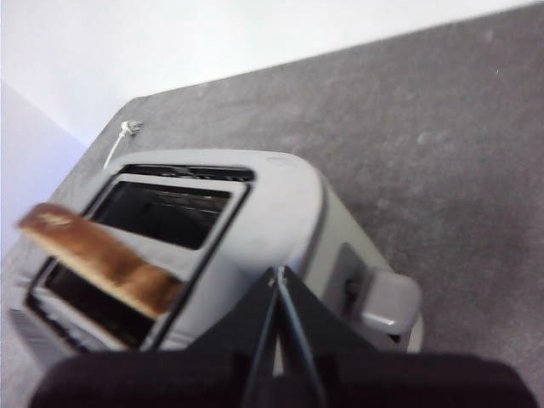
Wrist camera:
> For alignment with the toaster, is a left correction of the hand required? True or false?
true
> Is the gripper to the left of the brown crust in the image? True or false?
false
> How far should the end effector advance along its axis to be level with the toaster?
70 millimetres
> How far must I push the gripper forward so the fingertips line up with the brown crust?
60 millimetres
